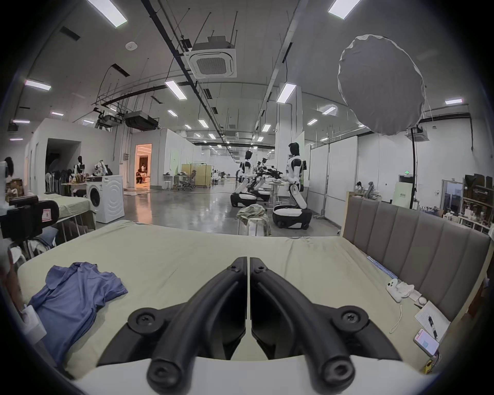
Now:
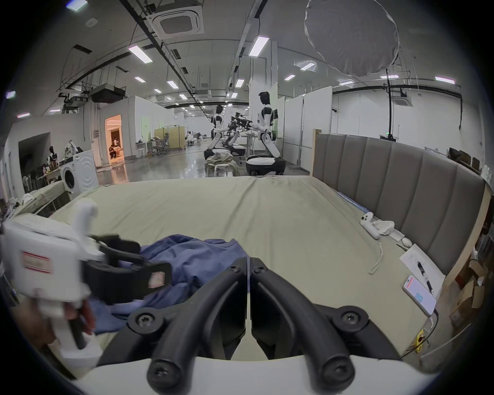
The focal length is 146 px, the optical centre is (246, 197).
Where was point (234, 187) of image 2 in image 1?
[275, 252]
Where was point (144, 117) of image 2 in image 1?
[173, 151]
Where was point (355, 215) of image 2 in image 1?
[383, 281]
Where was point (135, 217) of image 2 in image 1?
[183, 278]
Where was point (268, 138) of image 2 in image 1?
[296, 189]
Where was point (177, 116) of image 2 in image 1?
[204, 153]
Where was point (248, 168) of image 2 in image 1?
[275, 218]
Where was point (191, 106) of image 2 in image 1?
[219, 145]
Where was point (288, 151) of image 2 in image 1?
[313, 200]
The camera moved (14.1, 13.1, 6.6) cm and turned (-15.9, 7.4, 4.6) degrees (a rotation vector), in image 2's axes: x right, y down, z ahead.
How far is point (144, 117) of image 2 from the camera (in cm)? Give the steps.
Match in image 1: (173, 151)
Lens distortion: too large to triangulate
Depth by eye: about 542.7 cm
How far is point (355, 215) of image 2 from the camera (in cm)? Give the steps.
Match in image 1: (383, 281)
Lens distortion: too large to triangulate
Depth by eye: about 53.1 cm
